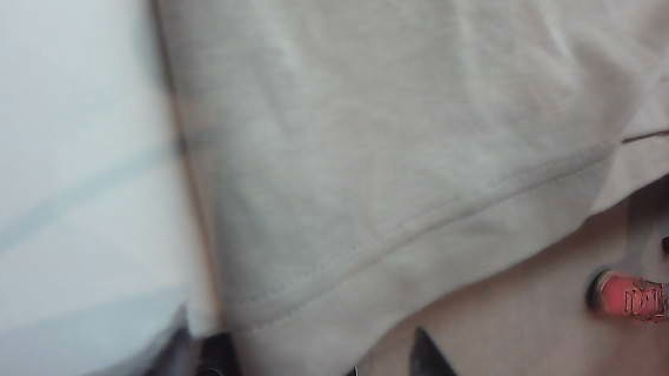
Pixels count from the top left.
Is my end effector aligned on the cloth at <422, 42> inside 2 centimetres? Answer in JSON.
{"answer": false}
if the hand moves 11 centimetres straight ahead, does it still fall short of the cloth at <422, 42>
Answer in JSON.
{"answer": false}
